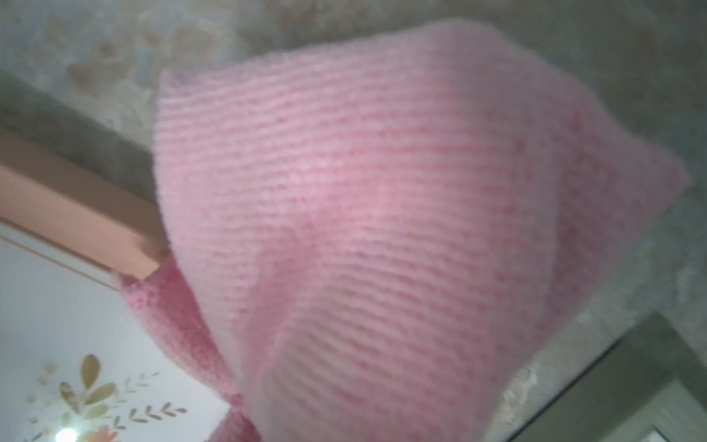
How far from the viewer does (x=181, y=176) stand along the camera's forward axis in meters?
0.07

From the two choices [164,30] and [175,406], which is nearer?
[164,30]

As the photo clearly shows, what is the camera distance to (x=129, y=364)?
106 millimetres

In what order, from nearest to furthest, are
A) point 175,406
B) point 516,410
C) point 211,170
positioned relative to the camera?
point 211,170 → point 175,406 → point 516,410

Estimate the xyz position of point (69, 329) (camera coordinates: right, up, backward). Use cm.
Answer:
(-9.5, -3.4, -9.9)

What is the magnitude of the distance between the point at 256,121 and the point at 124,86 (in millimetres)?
59

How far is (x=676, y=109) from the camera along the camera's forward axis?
0.12 metres

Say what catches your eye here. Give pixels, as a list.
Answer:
- cloth (361, 264)

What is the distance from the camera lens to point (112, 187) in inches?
3.68

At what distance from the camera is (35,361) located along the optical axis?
10.0cm

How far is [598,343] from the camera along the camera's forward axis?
0.456ft

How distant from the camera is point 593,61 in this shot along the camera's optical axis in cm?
10.9

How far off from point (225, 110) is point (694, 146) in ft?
0.51

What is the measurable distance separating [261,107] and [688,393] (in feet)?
0.57

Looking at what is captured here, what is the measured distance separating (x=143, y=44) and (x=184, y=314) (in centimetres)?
7.1

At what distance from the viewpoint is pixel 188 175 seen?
0.213ft

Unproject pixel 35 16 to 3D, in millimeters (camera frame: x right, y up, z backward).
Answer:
(-88, 52, -82)
